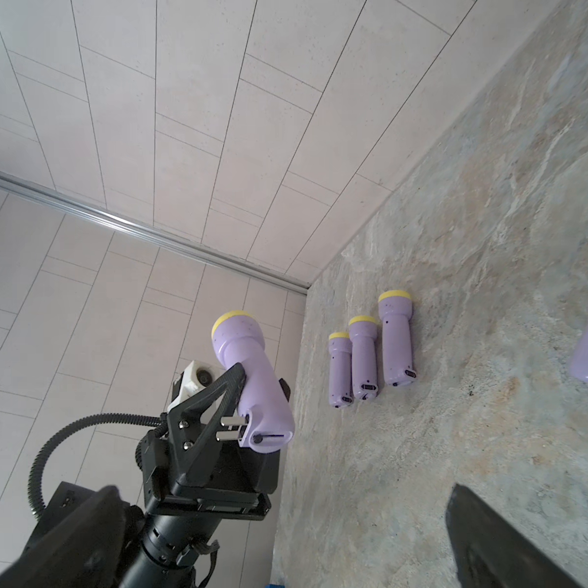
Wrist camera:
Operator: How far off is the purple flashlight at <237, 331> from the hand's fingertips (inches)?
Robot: ~8.4 inches
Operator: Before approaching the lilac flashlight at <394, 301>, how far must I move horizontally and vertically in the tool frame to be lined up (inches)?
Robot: right by 6.3 inches / down by 4.3 inches
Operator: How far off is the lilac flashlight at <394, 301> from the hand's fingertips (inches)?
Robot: ~16.3 inches
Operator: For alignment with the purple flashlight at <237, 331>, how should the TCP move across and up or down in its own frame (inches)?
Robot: left by 1.6 inches / down by 2.4 inches
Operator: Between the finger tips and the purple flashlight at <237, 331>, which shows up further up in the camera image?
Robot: the purple flashlight at <237, 331>
